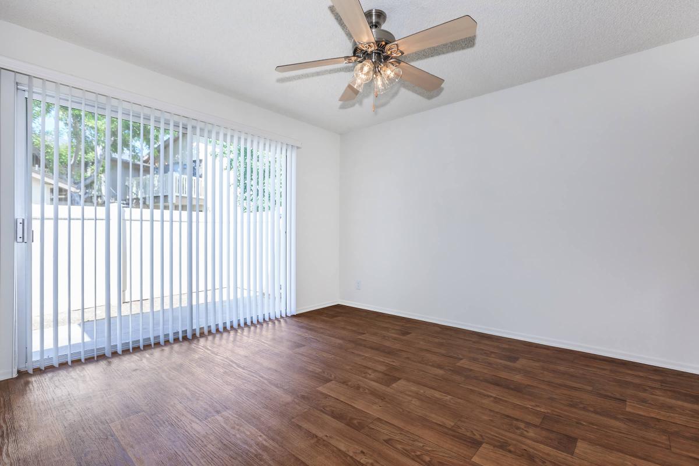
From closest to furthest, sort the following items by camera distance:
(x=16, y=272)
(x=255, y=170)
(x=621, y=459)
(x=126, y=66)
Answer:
(x=621, y=459) → (x=16, y=272) → (x=126, y=66) → (x=255, y=170)

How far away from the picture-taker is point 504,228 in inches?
132

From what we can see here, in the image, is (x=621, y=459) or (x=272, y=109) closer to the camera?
(x=621, y=459)

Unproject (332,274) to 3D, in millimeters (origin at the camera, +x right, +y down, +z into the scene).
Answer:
(-255, 639, 4824)

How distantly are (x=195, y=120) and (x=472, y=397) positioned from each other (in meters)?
3.50

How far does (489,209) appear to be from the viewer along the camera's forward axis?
11.3 ft

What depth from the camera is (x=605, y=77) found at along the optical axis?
2.80 meters

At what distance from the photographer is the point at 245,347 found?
117 inches

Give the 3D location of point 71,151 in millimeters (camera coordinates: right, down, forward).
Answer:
(-2220, -653, 2510)

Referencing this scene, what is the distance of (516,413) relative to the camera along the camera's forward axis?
1.89 meters

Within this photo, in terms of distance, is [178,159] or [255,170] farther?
[255,170]

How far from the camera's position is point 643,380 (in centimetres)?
233

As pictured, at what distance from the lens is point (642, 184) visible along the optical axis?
2.65 meters

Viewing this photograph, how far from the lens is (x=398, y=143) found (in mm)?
4219

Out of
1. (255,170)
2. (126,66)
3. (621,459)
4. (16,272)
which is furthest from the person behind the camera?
(255,170)

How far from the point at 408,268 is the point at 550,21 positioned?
279 cm

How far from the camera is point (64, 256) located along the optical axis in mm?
2486

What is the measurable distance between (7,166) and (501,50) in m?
3.90

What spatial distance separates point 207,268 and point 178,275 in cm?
28

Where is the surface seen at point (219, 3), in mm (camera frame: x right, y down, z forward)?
(-866, -1525, 2092)

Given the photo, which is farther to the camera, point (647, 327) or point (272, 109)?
point (272, 109)

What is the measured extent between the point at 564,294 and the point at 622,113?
1.68 meters

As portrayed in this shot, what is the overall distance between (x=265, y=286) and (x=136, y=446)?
236cm
